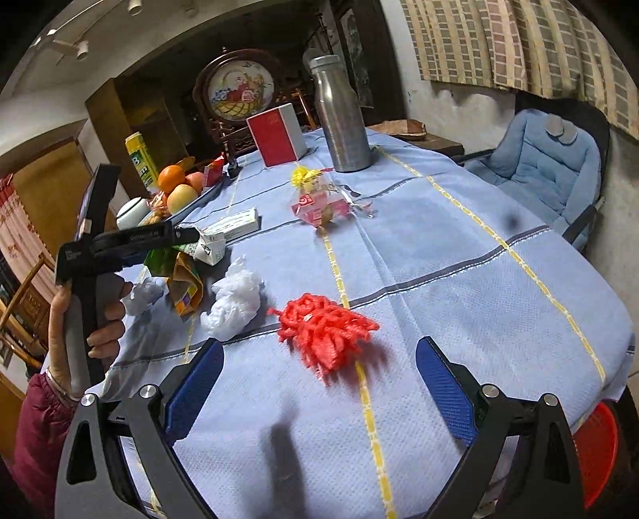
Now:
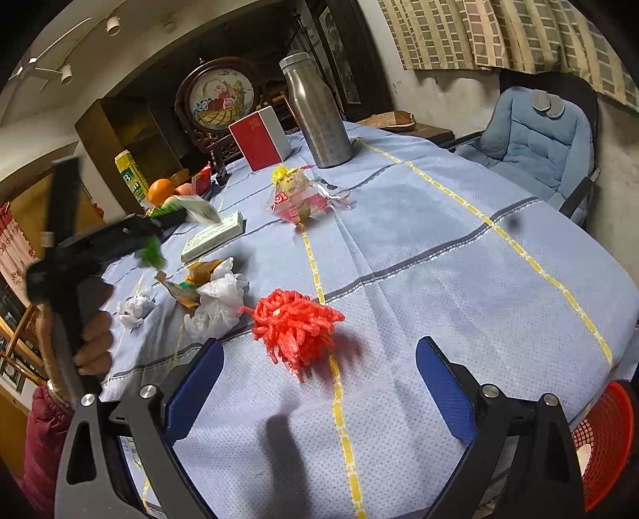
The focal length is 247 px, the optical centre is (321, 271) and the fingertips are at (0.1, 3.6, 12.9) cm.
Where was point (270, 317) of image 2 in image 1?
[301, 321]
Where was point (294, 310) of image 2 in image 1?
[332, 317]
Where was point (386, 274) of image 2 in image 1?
[410, 286]
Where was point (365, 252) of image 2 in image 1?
[388, 263]
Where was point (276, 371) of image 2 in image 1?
[301, 374]
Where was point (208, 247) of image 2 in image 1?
[221, 240]
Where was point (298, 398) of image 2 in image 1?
[324, 401]
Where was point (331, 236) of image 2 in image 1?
[353, 243]
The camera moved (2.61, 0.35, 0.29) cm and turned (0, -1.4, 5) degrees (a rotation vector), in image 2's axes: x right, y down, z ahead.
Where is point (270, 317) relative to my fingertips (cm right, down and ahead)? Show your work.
Match in image 1: (301, 321)
Lens distortion: small
Without the rotation = (301, 321) rotated by (0, 1.4, -5) degrees = (311, 322)
Disparity in x = 311 - 270 = 41 px
Pixels from centre = 311 - 321 = -10 px
Depth = (focal length * move right - pixels from centre * move ahead) / disparity = (247 * 2.61 - (-10) * 0.29) / 41 = (644.67 - (-2.9)) / 41 = 647.57 / 41 = 15.8 cm
Right of the camera = (x - centre x) * depth / focal length = (270 - 321) * 15.8 / 247 = -3.3 cm
Down from the camera = (y - centre y) * depth / focal length = (317 - 271) * 15.8 / 247 = 2.9 cm
From the fingertips = (right, down, depth) - fingertips = (-3.3, 2.9, 15.8) - (0.1, 3.6, 12.9) = (-3.4, -0.7, 2.9) cm
Between the fingers? no
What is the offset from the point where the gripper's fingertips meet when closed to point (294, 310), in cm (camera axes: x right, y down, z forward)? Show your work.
Match in image 1: (332, 317)
Lens distortion: small
Without the rotation = (332, 317) rotated by (0, 1.4, -5) degrees = (342, 316)
Disparity in x = 342 - 294 = 48 px
Pixels from centre = 342 - 321 = 21 px
Depth = (focal length * move right - pixels from centre * move ahead) / disparity = (247 * 2.61 - 21 * 0.29) / 48 = (644.67 - 6.09) / 48 = 638.58 / 48 = 13.3 cm
Right of the camera = (x - centre x) * depth / focal length = (294 - 321) * 13.3 / 247 = -1.5 cm
Down from the camera = (y - centre y) * depth / focal length = (310 - 271) * 13.3 / 247 = 2.1 cm
From the fingertips = (right, down, depth) - fingertips = (-1.5, 2.1, 13.3) - (0.1, 3.6, 12.9) = (-1.6, -1.5, 0.4) cm
Between the fingers? maybe
